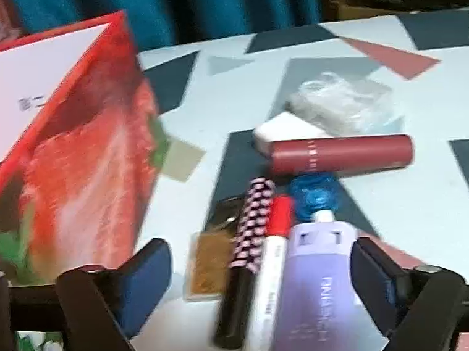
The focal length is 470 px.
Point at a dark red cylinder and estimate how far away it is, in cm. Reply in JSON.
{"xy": [340, 155], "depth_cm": 31.0}
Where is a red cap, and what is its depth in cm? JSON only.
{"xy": [280, 213], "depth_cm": 29.7}
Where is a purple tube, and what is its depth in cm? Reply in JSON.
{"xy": [319, 300], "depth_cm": 22.9}
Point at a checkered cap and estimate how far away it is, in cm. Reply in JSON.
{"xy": [248, 250], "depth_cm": 26.7}
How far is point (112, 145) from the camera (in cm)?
29.7
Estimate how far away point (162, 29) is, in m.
0.621
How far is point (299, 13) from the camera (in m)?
0.763
